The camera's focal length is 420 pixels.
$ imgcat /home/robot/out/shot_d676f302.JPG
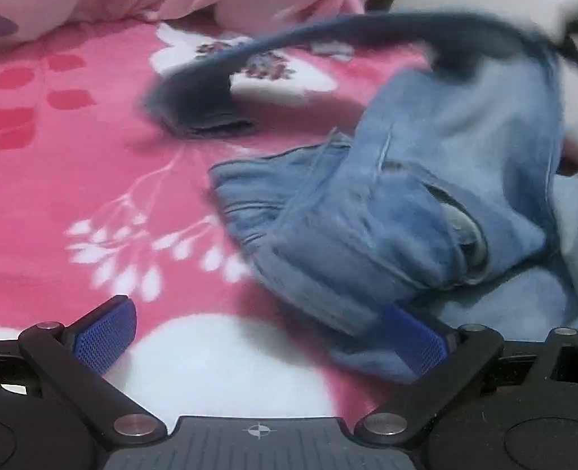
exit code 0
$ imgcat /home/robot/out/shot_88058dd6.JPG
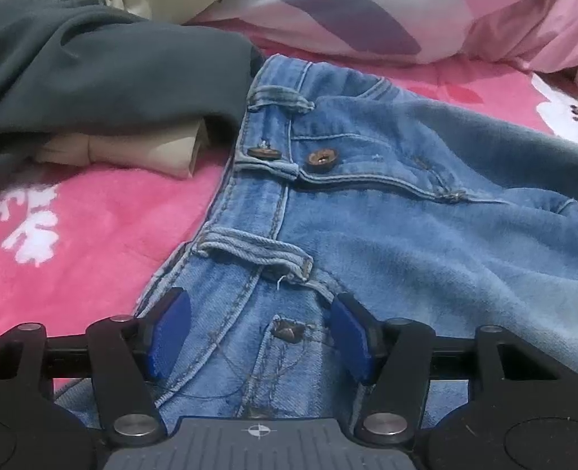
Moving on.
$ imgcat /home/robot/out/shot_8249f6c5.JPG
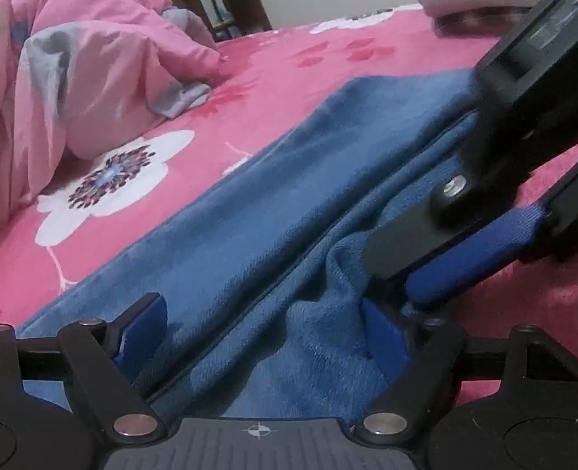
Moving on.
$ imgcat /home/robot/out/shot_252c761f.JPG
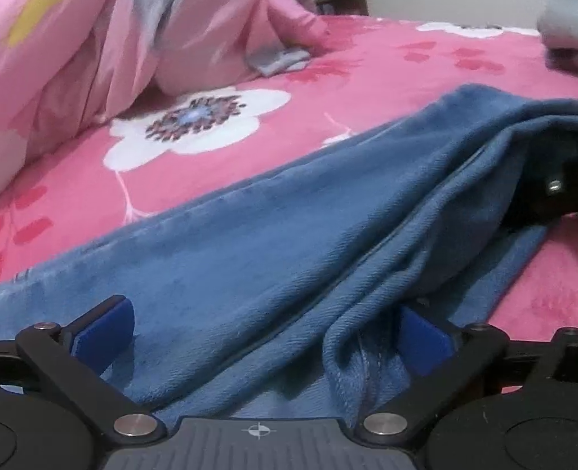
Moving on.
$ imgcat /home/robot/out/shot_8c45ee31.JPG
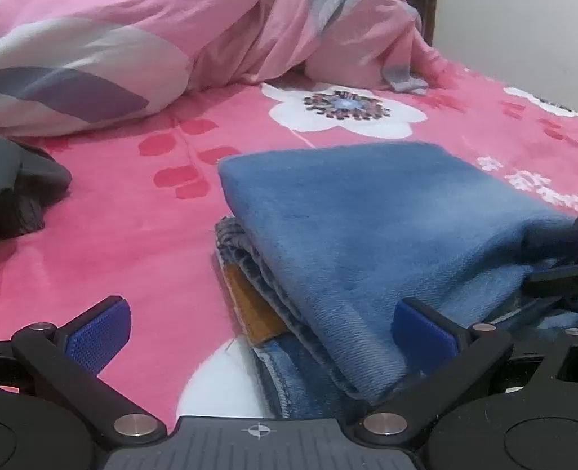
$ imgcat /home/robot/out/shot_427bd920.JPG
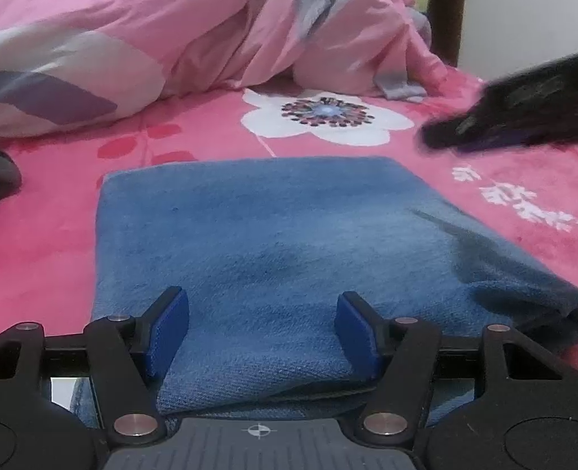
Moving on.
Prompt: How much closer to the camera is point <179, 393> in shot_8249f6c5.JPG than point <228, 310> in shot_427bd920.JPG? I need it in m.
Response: 0.033 metres

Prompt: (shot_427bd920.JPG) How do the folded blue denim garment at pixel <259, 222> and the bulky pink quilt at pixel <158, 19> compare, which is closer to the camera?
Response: the folded blue denim garment

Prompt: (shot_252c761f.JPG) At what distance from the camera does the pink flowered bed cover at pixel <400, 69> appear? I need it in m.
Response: 0.526 metres

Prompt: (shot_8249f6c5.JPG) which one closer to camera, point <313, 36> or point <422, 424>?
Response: point <422, 424>

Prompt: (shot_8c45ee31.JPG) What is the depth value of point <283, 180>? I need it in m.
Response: 0.240 metres

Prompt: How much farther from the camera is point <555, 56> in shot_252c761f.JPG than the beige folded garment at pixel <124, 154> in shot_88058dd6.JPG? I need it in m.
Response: 0.182 metres

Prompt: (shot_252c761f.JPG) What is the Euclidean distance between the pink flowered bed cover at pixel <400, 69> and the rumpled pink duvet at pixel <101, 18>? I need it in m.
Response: 0.450 metres

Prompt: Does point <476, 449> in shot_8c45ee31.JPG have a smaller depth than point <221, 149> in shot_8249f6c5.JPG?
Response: yes

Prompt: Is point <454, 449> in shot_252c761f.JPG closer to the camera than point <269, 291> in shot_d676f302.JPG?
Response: yes

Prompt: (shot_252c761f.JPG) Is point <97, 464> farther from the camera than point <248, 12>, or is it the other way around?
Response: point <248, 12>

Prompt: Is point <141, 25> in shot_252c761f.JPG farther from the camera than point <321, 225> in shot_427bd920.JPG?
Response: yes

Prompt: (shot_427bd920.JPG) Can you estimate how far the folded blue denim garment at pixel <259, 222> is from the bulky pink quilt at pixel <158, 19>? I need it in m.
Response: 0.359 metres

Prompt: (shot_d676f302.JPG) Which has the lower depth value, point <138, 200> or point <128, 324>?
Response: point <128, 324>

